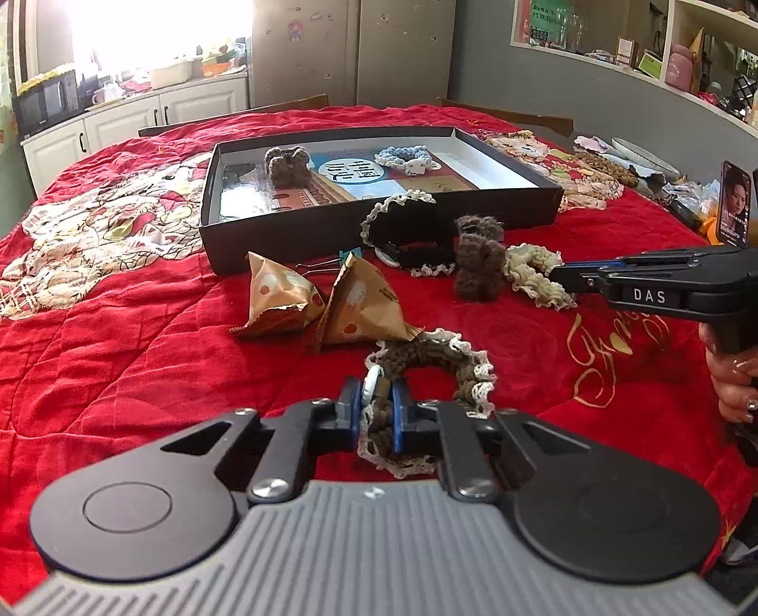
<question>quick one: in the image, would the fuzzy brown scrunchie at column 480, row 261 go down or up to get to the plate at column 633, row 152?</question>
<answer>up</answer>
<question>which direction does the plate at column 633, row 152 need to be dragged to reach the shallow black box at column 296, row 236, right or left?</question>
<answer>left</answer>
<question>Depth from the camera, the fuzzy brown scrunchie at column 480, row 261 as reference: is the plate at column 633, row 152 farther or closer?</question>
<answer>farther</answer>
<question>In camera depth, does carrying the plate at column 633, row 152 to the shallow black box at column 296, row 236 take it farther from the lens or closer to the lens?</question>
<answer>closer</answer>
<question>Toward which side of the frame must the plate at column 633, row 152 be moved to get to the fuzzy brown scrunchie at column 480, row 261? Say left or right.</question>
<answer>left</answer>
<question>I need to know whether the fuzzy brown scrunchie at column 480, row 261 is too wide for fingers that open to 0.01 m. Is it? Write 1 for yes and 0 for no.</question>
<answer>1</answer>
